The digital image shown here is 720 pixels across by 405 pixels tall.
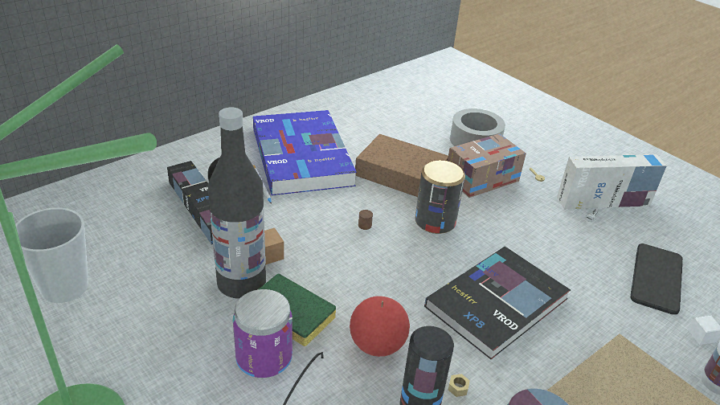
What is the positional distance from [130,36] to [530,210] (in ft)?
2.577

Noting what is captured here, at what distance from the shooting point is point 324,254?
1.100 metres

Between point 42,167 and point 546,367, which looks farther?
point 546,367

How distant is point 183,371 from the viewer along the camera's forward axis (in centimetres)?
89.6

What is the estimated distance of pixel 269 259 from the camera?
107.0cm

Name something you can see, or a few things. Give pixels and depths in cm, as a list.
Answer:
- bottle [236, 213]: 90.9 cm
- box [610, 181]: 121.2 cm
- can [439, 196]: 110.7 cm
- nut [460, 381]: 90.5 cm

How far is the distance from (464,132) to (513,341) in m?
0.514

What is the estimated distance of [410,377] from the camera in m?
0.810

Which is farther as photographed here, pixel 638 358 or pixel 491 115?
pixel 491 115

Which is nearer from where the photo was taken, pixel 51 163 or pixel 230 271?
pixel 51 163

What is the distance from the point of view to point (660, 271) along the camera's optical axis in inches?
43.54

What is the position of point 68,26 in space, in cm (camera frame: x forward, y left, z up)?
(108.7, 47.7, 28.8)

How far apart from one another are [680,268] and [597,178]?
20.8 cm

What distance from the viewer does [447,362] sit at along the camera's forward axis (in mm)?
787

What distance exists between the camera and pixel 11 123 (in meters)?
0.575

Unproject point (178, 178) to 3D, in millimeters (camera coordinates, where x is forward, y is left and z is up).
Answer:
(1180, 322, 42)

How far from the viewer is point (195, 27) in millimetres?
1244

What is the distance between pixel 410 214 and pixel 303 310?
0.322 m
